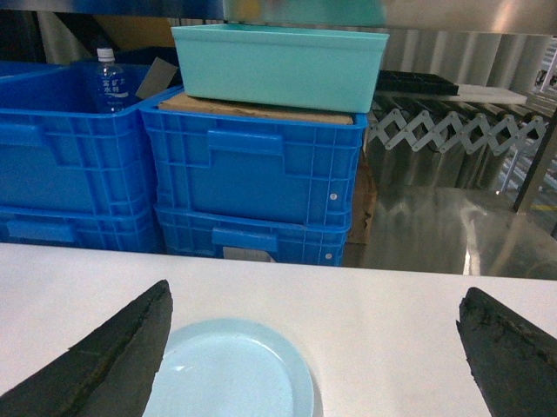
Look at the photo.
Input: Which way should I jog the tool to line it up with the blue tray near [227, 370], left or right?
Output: left
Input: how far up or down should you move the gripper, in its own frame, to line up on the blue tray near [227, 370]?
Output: down by 25.3 cm
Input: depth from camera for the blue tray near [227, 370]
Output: approximately 36.5 cm
